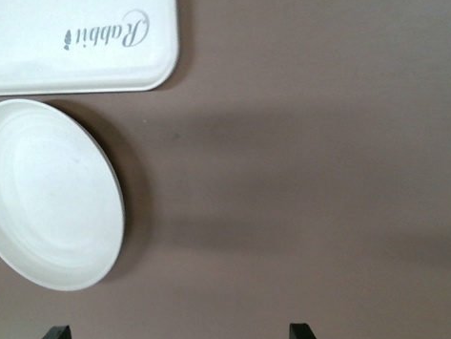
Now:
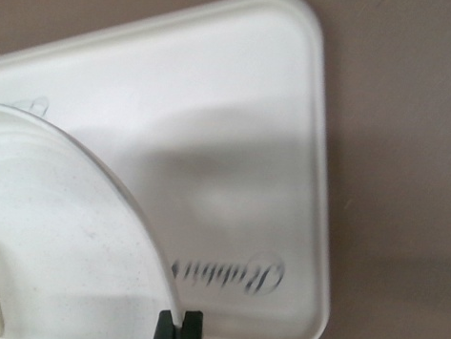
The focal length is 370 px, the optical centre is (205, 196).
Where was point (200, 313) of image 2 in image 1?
on the gripper
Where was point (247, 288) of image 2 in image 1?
[122, 45]
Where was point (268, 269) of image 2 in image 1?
[137, 25]
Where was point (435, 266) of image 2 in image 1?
[252, 2]
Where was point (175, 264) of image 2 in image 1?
[68, 33]
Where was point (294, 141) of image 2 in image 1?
out of view
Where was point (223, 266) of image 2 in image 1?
[104, 29]
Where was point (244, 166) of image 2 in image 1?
out of view
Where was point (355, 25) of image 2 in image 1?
out of view
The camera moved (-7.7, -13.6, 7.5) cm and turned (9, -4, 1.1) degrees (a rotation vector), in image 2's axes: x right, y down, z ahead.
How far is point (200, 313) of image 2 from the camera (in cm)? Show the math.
Same point in image 1: it moves with the camera, so can't triangulate
Depth by eye ≈ 15.7 cm
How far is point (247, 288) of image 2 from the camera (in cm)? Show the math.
Same point in image 1: (122, 45)
Lens distortion: small
Without the rotation = (122, 45) rotated by (-9, 4, -1.1) degrees = (150, 112)
Parallax in y = 112 − 288 = -176 px
Pixels from centre = 112 − 196 = -84 px
Depth = (focal length × move down − pixels from centre × move ahead) ÷ parallax = (370 × (-13.6) − (-84) × 7.5) ÷ (-176) = (-5032 − (-630)) ÷ (-176) = -4402 ÷ (-176) = 25.0 cm
